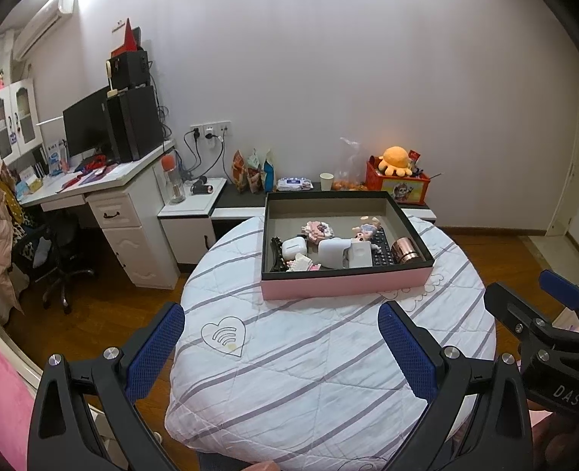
From the lens, the spot at pixel 338,374 is about 25.7cm away.
The real-world distance between the spot at pixel 468,132 and the spot at pixel 289,273 is approximately 159.2cm.
Measured from the camera, the spot at pixel 422,104 is 104.1cm away.
The depth of the spot at pixel 170,131 is 118.9cm.
Going straight from the spot at pixel 305,374 to the spot at pixel 422,104 covers 143.0cm.
From the lens, the spot at pixel 468,132 is about 109.8cm away.
In this image, the spot at pixel 289,273 is behind the spot at pixel 305,374 by roughly 7.0cm.
The z-distance from the camera to the spot at pixel 335,282 is 34.0cm.
